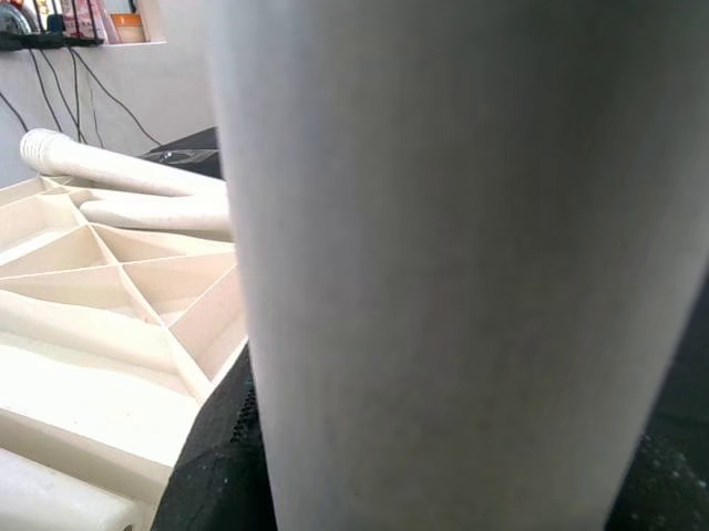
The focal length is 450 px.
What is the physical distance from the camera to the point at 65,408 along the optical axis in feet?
0.685

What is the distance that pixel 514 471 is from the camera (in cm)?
5.4

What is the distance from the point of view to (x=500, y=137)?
0.126 ft

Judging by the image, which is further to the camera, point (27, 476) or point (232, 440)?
point (27, 476)

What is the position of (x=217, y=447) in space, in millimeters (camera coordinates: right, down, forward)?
(-19, 26, 62)

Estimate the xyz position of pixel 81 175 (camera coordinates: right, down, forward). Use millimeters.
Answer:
(-251, -77, 414)

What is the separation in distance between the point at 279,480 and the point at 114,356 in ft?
0.710

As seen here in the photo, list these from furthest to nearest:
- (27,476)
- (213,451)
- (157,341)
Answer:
(157,341), (27,476), (213,451)

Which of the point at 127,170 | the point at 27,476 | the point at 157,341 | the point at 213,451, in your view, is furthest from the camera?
the point at 127,170

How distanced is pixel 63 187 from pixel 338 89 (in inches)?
17.44

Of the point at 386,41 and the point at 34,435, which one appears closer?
the point at 386,41

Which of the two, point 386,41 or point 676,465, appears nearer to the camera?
point 386,41

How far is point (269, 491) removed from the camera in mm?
62

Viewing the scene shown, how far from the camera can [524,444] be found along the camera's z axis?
0.052m

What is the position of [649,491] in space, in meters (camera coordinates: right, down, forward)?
(0.040, 0.031, 0.061)

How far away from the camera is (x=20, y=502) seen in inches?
5.73

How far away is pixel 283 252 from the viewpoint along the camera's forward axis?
0.049 m

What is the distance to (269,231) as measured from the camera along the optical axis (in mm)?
49

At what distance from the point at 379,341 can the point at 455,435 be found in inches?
0.59

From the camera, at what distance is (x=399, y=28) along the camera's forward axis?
0.036 m

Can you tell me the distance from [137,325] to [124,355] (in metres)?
0.018

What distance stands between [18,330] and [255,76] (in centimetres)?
28.7
